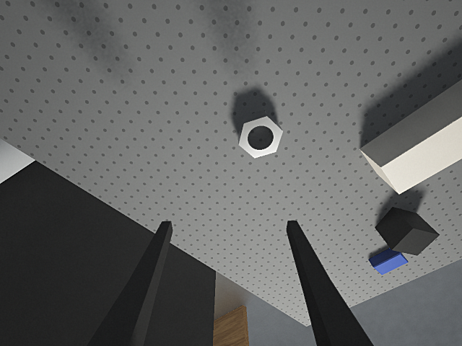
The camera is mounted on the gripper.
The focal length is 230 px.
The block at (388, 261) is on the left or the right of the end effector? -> Hmm, right.
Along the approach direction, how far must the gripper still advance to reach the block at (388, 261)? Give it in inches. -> About 2.6 inches, forward only.
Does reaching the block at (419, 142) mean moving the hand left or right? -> Right for the block at (419, 142).
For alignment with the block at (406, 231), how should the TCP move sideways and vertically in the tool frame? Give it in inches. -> Translate 6.8 inches to the right and 2.3 inches down.
